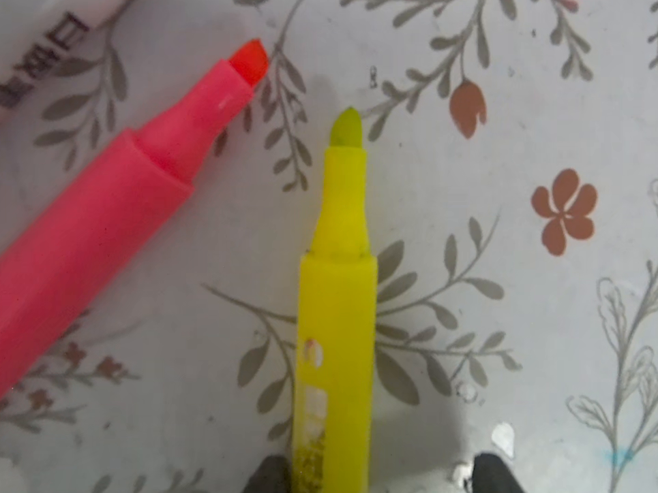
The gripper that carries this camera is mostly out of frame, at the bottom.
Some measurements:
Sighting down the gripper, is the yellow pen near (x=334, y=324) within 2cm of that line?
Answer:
No
